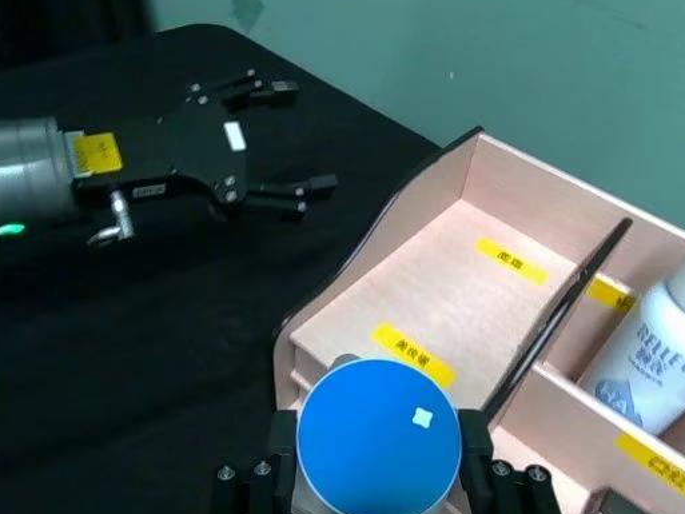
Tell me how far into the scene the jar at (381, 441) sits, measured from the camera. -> In camera coordinates, the jar at (381, 441) has a depth of 6 inches.
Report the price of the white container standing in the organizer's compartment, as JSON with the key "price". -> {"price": "can't tell from the photo"}
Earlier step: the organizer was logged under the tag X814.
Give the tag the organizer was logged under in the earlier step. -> X814
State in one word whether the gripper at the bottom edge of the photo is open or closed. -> Closed
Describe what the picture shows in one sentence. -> A gripper at the bottom edge holds a round object with a blue top beside a light wooden organizer with yellow labels and a white bottle, while another robot gripper extends over a black surface on the left.
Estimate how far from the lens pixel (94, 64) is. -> Pixel (94, 64) sits 26 inches from the camera.
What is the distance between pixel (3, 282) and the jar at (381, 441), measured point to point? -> From pixel (3, 282) to the jar at (381, 441) it is 15 inches.
